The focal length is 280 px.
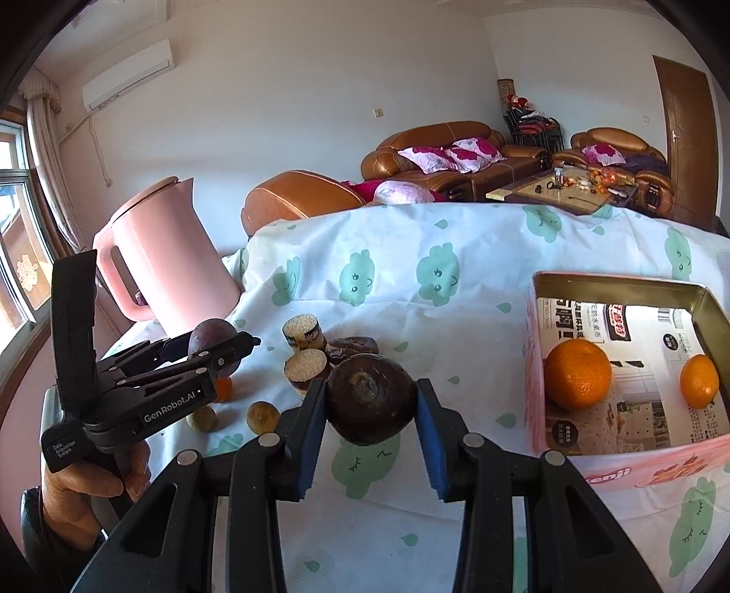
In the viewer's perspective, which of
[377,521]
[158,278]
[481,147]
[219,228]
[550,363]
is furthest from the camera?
[481,147]

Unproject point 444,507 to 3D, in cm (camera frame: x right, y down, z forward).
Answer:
(4.1, 10.4, 12.1)

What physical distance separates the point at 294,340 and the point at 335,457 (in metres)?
0.11

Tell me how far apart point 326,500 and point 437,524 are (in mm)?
66

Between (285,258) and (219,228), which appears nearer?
(285,258)

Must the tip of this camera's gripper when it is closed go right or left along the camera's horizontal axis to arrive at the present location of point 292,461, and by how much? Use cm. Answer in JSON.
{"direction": "left", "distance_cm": 2.3}

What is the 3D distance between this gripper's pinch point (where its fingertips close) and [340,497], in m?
0.07

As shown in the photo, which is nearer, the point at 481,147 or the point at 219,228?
the point at 219,228

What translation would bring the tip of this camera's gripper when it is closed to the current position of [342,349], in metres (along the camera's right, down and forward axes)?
(-0.020, -0.010, 0.078)

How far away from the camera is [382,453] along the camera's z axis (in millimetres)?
158

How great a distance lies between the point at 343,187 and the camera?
3.854ft

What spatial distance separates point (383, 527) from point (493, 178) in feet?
8.46

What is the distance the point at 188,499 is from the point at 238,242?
2.44 metres

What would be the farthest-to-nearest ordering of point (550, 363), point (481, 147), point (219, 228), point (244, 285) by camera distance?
point (481, 147) → point (219, 228) → point (244, 285) → point (550, 363)

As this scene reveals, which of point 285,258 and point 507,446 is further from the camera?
point 285,258

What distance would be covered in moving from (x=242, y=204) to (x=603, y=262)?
2.39 m

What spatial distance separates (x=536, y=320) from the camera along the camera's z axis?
150 mm

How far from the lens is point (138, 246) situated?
0.873ft

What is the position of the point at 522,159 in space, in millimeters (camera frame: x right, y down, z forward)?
(1719, -1731, 2437)

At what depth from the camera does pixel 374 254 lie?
309mm

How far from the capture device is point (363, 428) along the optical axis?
0.340ft

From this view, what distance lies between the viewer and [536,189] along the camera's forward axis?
1.35m

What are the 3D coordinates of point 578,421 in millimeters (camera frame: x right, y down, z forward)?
(133, 68, 130)

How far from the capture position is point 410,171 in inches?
85.22

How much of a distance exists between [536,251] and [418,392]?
206 millimetres

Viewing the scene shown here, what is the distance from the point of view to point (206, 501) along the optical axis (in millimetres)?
56

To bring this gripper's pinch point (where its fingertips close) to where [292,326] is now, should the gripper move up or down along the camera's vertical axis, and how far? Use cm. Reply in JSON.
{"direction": "up", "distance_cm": 2.6}
